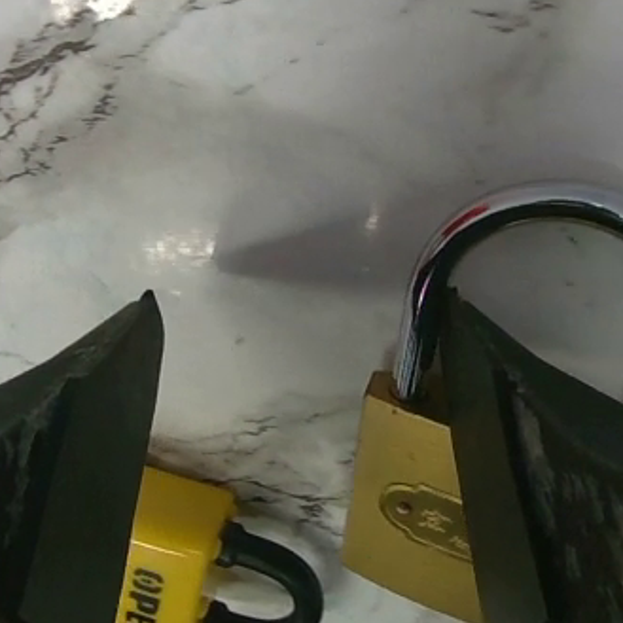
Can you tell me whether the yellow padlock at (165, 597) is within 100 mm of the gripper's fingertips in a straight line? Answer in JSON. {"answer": true}
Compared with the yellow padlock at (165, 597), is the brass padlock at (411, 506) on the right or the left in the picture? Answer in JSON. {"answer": "right"}
